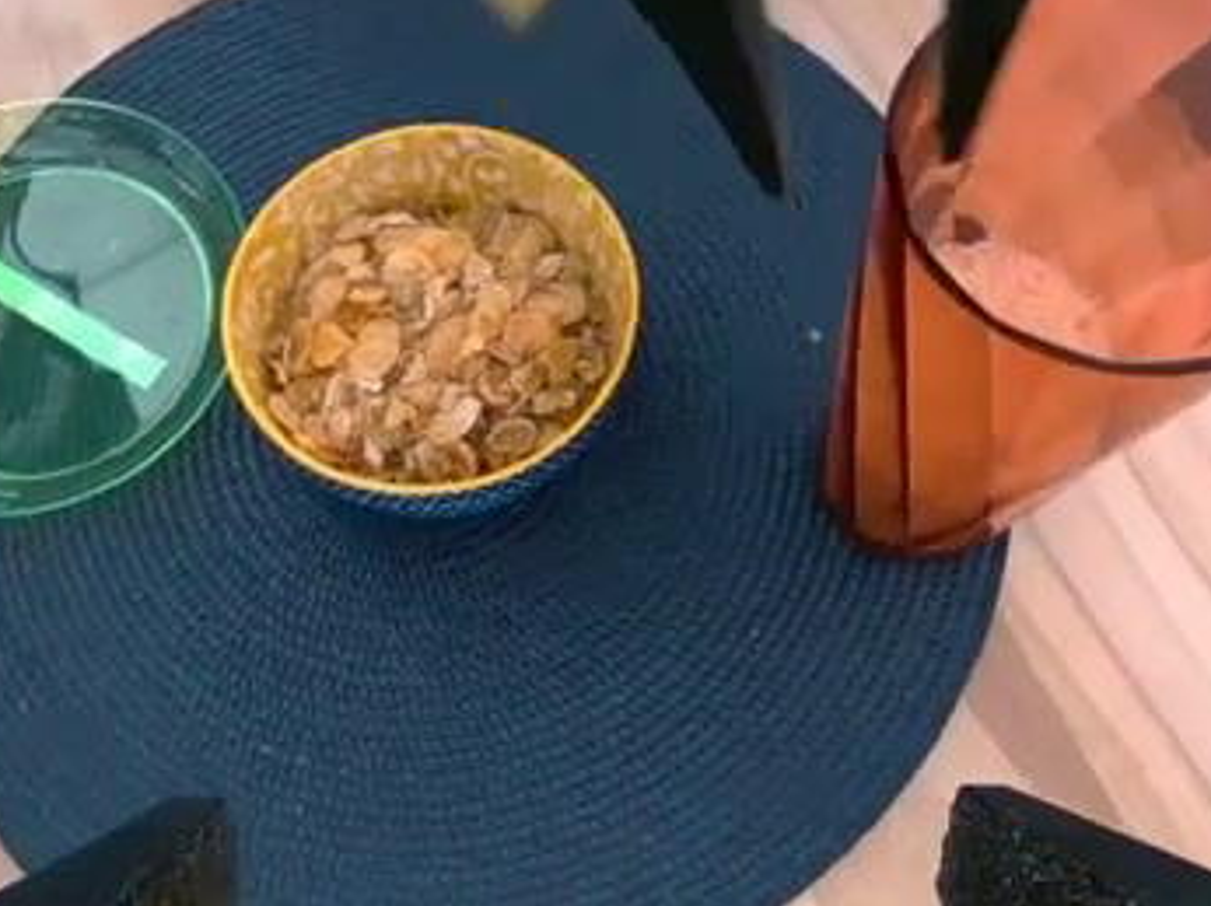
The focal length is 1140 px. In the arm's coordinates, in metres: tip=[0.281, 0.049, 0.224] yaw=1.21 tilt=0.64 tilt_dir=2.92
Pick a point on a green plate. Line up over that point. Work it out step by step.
Green plate: pixel (26, 302)
Spot straight below the gripper: (620, 899)
Offset right in the picture ≈ -0.203 m
Offset up in the picture ≈ 0.204 m
Picture right, in the arm's axes = (cos(yaw), sin(yaw)) = (cos(1.21), sin(1.21)) = (0.353, 0.936)
Picture up, in the arm's axes = (-sin(yaw), cos(yaw)) = (-0.936, 0.353)
Move = offset right × picture right + offset up × picture up = -0.203 × (0.353, 0.936) + 0.204 × (-0.936, 0.353) = (-0.263, -0.118) m
New position = tip + move = (0.281, 0.049) + (-0.263, -0.118) = (0.018, -0.069) m
Length of the move = √((-0.263)² + (-0.118)²) = 0.288 m
Lined up to begin with (within 0.02 m)? 0.288 ≥ 0.02, so no
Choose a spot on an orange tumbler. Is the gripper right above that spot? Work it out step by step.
Orange tumbler: pixel (1100, 271)
Spot straight below the gripper: (620, 899)
Offset right in the picture ≈ 0.126 m
Offset up in the picture ≈ 0.151 m
Picture right, in the arm's axes = (cos(yaw), sin(yaw)) = (cos(1.21), sin(1.21)) = (0.353, 0.936)
Picture up, in the arm's axes = (-sin(yaw), cos(yaw)) = (-0.936, 0.353)
Move = offset right × picture right + offset up × picture up = 0.126 × (0.353, 0.936) + 0.151 × (-0.936, 0.353) = (-0.097, 0.171) m
New position = tip + move = (0.281, 0.049) + (-0.097, 0.171) = (0.184, 0.220) m
Length of the move = √((-0.097)² + 0.171²) = 0.197 m
Lined up (within 0.02 m)? 0.197 ≥ 0.02, so no
